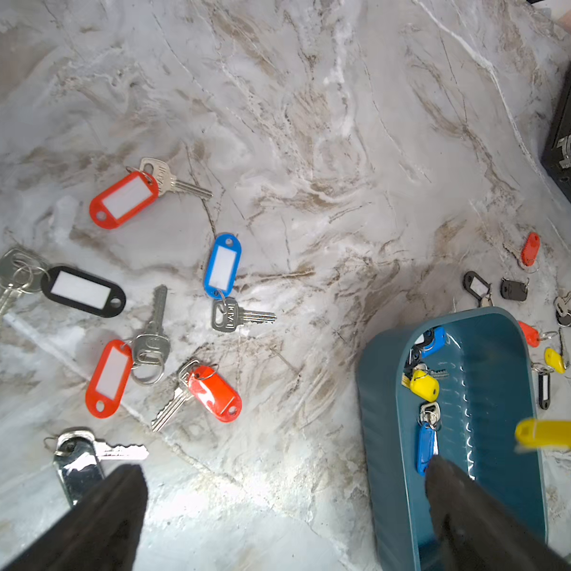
Input: Which way would a fan aimed from the red-tagged key at x=131, y=195 at the blue tag at x=226, y=248 push the air, right or left as seen by the camera?
Output: right
Input: If I flick the black-tagged key at x=74, y=288 sideways toward whichever left-or-right border of the image is farthest, does it go right or left?
Output: right
Input: To wedge a folded napkin into the gap between the red-tagged key at x=131, y=195 and the silver key at x=226, y=308, which side of the red-tagged key at x=131, y=195 should it go against, from the camera's view: left or right?
Output: right
Input: In image pixels, stepping by dx = x of the black-tagged key at x=74, y=288 minus x of the blue tag at x=226, y=248 moves you which way, left or right?
Output: left
